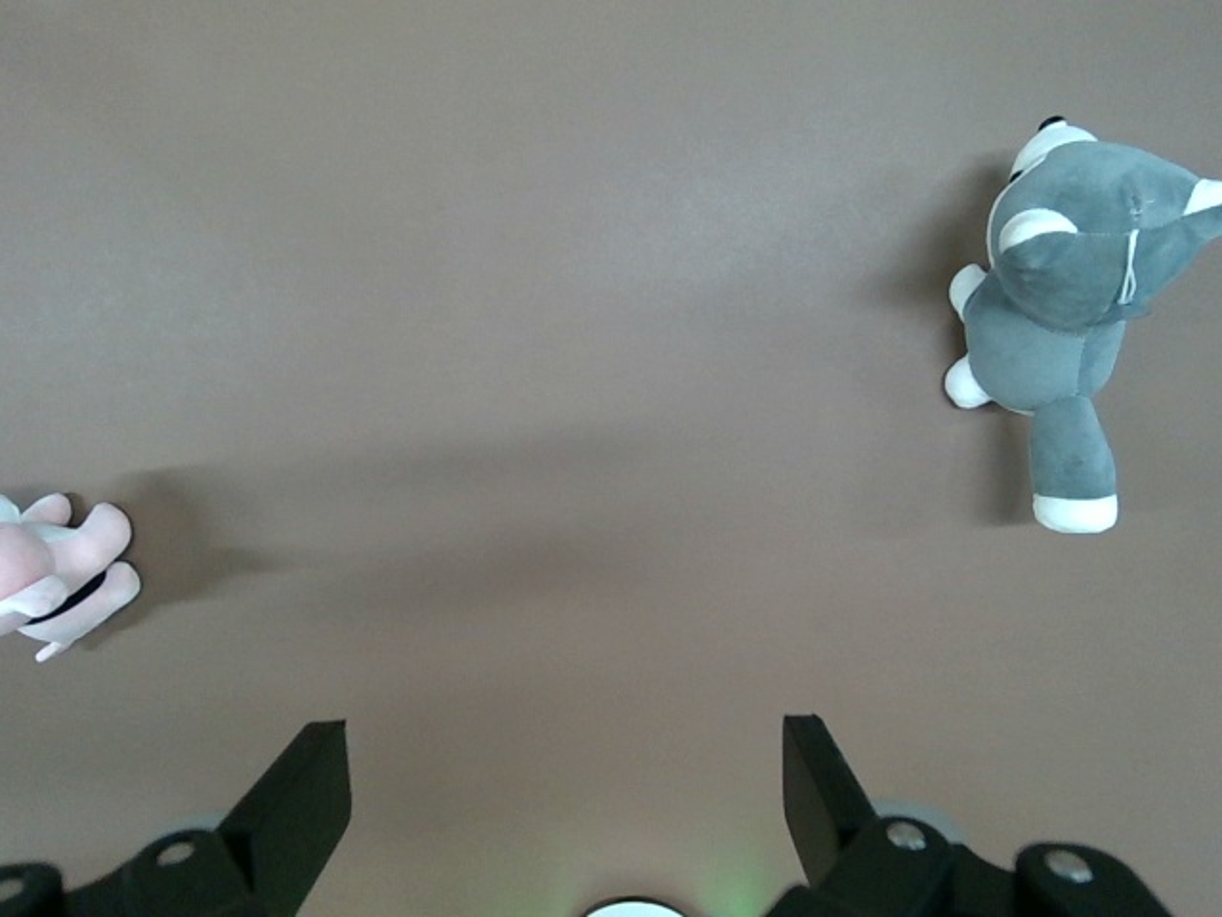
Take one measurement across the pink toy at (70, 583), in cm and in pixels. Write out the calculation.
True size ~ 12.2 cm
Edge pixels: (70, 503), (70, 646)
Size in pixels = 646 - 503 = 143 px
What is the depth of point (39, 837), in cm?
70.7
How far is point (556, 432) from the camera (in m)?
0.62
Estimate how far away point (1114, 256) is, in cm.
43.3
